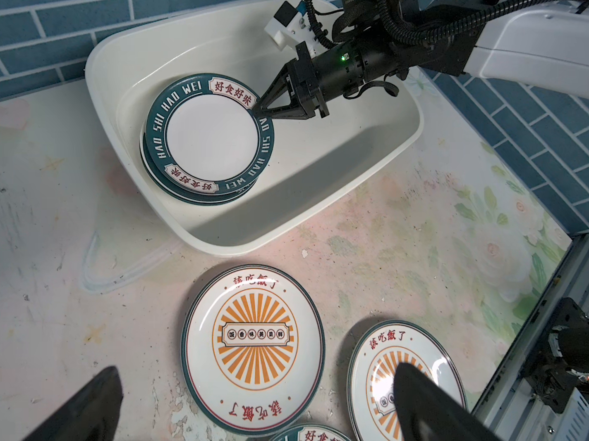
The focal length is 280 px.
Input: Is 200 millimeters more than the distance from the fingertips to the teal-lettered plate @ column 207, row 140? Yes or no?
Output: no
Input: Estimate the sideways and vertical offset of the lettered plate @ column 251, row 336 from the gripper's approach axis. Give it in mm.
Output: left 8 millimeters, then down 206 millimeters
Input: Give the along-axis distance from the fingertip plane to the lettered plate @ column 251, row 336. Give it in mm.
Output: about 184 millimeters
